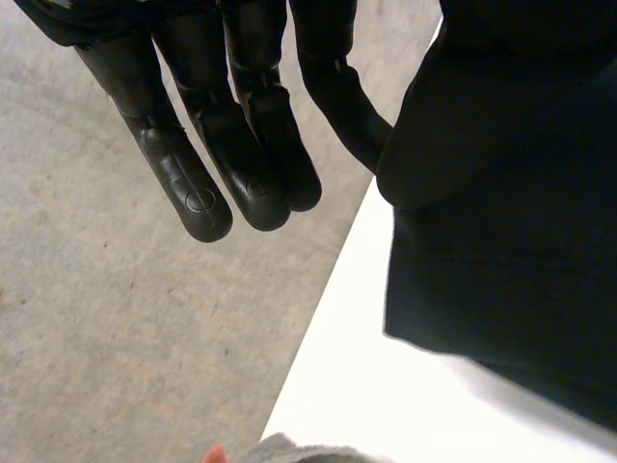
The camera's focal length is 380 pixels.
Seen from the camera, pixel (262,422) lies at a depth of 56.4 centimetres.
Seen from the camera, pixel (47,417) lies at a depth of 49.6 centimetres.
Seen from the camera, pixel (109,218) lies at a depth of 52.7 centimetres.
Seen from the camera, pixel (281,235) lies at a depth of 58.8 centimetres.
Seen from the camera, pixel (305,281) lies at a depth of 59.3 centimetres.
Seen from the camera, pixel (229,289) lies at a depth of 56.3 centimetres.
